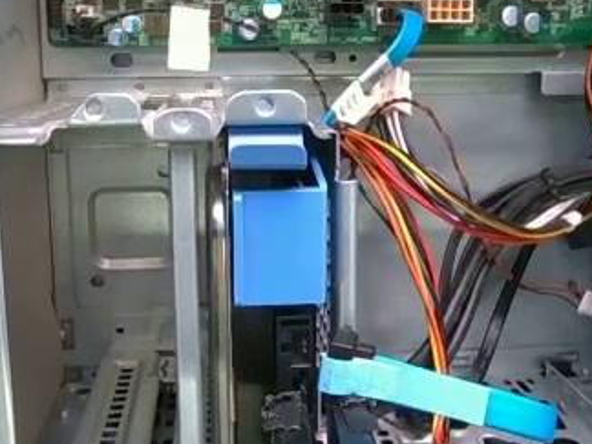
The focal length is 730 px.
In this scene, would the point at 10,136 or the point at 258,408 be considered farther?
the point at 258,408

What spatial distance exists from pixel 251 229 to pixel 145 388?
155mm

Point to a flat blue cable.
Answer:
(435,399)

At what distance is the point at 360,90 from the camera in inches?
10.00

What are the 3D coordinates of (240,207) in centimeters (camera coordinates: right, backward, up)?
(-1.3, -16.1, 0.3)

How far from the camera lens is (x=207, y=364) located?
177 mm

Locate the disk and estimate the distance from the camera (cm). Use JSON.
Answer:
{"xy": [278, 223], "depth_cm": 16.3}

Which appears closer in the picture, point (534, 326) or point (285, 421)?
point (285, 421)

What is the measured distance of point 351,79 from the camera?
0.31 metres

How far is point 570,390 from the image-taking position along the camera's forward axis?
1.080 feet

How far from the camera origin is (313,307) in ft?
0.57

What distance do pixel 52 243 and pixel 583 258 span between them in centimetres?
24.6

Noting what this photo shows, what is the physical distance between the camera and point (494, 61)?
318 millimetres

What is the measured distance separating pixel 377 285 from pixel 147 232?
108 millimetres

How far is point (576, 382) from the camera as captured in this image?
1.132ft

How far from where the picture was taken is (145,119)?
15.5cm

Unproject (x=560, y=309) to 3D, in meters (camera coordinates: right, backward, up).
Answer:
(0.126, -0.354, -0.041)

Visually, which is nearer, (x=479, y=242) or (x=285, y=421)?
(x=285, y=421)

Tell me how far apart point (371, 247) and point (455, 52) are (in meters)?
0.09
